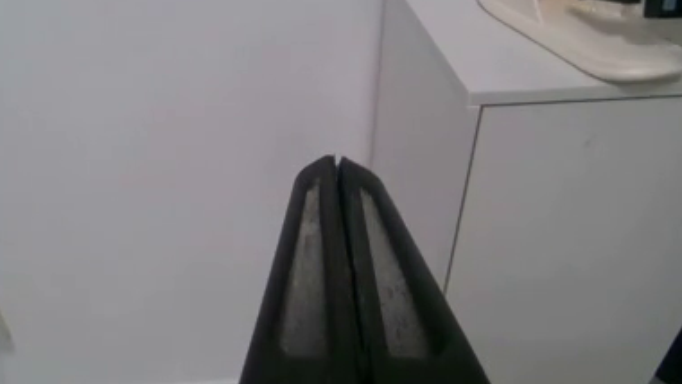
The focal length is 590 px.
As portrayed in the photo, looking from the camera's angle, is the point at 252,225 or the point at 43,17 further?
the point at 252,225

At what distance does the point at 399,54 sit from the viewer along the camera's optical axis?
64.3 cm

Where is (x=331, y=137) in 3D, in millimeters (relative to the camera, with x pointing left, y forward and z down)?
(17, 804, -74)

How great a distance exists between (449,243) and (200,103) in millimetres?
388

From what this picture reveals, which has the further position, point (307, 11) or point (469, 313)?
point (307, 11)

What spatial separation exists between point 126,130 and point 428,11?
1.361ft

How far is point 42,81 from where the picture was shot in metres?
0.692

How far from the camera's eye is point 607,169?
1.634ft

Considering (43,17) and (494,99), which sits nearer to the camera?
(494,99)

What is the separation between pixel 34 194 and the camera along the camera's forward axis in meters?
0.783

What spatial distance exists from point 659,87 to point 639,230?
0.489 feet

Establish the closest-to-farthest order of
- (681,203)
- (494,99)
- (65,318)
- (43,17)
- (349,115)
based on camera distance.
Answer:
(494,99) < (681,203) < (43,17) < (349,115) < (65,318)

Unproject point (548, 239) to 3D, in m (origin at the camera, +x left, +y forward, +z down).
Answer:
(-0.181, 0.536, 0.042)

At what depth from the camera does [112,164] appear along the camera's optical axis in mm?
774

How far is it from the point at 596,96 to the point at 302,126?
413mm

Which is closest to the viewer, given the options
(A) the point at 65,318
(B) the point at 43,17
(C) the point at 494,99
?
(C) the point at 494,99

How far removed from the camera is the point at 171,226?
0.854m

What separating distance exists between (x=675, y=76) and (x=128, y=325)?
849mm

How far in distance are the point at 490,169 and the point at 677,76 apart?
0.509ft

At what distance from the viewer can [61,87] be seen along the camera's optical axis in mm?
701

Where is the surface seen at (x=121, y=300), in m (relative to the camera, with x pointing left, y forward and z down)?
(0.361, 0.926, 0.178)

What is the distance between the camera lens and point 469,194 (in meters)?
0.483

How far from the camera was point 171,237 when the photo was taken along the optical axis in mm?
866
